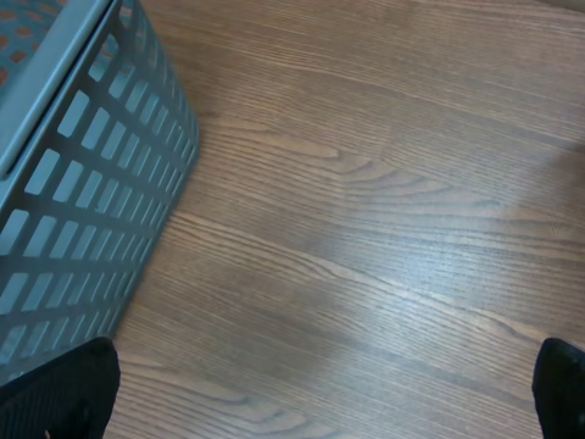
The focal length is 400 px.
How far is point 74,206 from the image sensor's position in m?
0.264

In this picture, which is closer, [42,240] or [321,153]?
[42,240]

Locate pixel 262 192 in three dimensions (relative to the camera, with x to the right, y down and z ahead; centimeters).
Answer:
(-3.3, -3.1, 45.4)

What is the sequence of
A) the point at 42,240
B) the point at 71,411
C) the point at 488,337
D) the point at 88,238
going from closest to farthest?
the point at 71,411 < the point at 42,240 < the point at 88,238 < the point at 488,337

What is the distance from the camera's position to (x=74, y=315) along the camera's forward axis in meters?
0.326

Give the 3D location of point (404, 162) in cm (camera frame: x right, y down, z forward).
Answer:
(12.7, -6.4, 44.2)

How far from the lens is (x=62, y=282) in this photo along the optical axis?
0.287m

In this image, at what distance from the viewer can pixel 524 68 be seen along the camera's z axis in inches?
17.56

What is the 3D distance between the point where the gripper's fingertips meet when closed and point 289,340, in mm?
343

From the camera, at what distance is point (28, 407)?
0.233 ft

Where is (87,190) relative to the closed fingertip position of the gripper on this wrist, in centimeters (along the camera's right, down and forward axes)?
(-14.1, -5.3, 17.5)

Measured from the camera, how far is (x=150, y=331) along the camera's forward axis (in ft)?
1.450

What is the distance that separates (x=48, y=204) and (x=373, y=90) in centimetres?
35.5

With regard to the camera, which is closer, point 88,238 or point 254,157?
point 88,238

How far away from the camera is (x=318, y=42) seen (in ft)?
1.569

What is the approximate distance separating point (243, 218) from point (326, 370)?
0.613 feet

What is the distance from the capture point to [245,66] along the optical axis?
1.583 feet

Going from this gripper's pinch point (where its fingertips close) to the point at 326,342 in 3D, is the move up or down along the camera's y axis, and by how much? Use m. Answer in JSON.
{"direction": "down", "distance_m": 0.096}

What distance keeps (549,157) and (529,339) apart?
20.2 cm

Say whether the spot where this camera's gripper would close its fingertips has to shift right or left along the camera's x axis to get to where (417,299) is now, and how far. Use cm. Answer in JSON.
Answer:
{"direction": "right", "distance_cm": 12.9}

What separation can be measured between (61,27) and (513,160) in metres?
0.430

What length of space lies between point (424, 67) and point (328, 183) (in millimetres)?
181

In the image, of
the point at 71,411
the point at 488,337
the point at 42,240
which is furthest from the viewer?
the point at 488,337

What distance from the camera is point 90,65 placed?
0.722ft

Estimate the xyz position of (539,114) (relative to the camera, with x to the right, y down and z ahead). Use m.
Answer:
(0.284, -0.121, 0.435)

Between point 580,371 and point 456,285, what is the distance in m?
0.368
